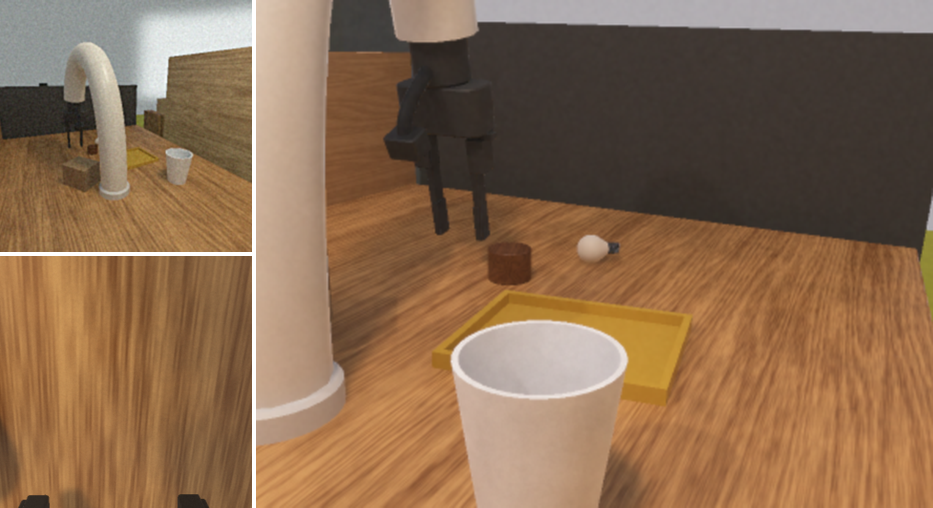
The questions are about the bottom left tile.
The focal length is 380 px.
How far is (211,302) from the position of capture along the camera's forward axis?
0.431ft

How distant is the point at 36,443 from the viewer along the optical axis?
0.490 ft

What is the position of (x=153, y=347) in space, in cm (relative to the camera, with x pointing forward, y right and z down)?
(13.7, 1.0, -1.2)

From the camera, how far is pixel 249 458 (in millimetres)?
155

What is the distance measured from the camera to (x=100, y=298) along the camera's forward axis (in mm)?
129

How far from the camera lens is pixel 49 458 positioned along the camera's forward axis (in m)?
0.15

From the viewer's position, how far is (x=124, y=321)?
0.13m

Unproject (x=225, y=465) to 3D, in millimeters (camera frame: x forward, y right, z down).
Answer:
(156, 42, 35)

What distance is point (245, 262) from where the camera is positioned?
0.417 ft

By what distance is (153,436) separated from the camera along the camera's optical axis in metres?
0.15

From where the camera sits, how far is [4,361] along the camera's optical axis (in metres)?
0.14
